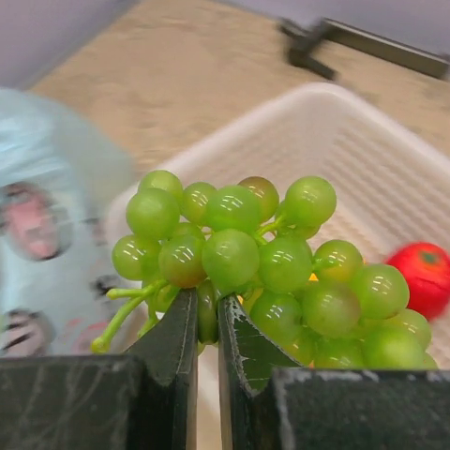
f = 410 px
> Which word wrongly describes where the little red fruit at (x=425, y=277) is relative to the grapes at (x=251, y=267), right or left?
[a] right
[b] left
[b] left
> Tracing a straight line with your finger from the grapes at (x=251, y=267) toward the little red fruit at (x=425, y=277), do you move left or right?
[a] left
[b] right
[b] right
